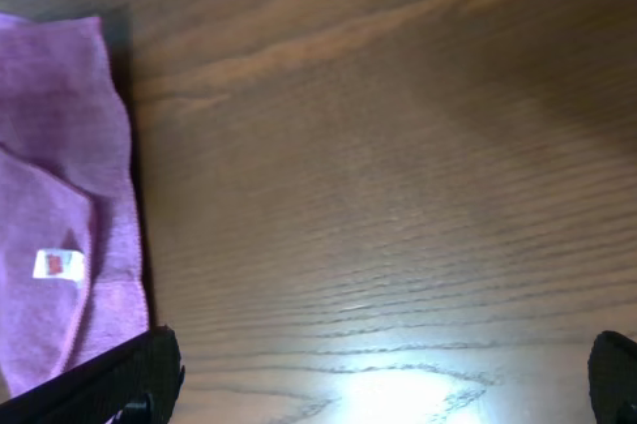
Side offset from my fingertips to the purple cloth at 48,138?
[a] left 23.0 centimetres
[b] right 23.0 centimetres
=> a
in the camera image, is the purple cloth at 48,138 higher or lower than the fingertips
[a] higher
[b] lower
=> a
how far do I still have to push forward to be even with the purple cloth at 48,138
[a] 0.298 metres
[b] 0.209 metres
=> b
